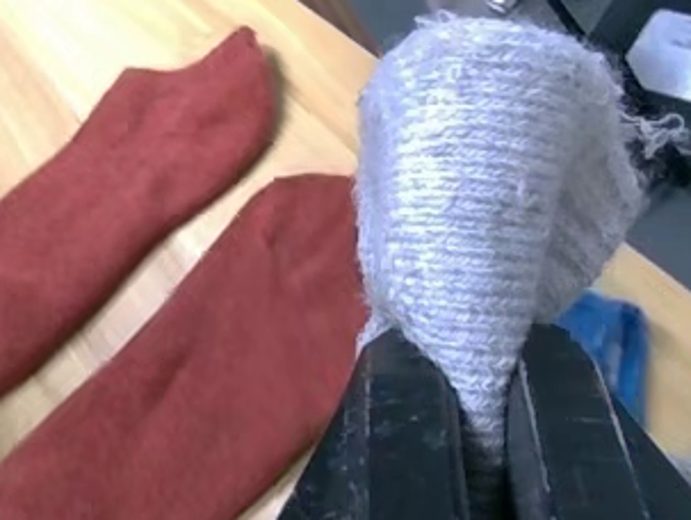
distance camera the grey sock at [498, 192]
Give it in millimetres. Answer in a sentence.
The z-distance from the camera to the grey sock at [498, 192] is 84 millimetres.
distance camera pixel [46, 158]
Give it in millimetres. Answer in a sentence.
The z-distance from the camera to pixel [46, 158] is 400 millimetres.
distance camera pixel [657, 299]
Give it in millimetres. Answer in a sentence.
The z-distance from the camera to pixel [657, 299] is 257 millimetres.
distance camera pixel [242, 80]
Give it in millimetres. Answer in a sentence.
The z-distance from the camera to pixel [242, 80] is 351 millimetres.
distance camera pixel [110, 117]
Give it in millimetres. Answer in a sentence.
The z-distance from the camera to pixel [110, 117] is 383 millimetres.
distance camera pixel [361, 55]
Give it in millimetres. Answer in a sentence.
The z-distance from the camera to pixel [361, 55] is 349 millimetres.
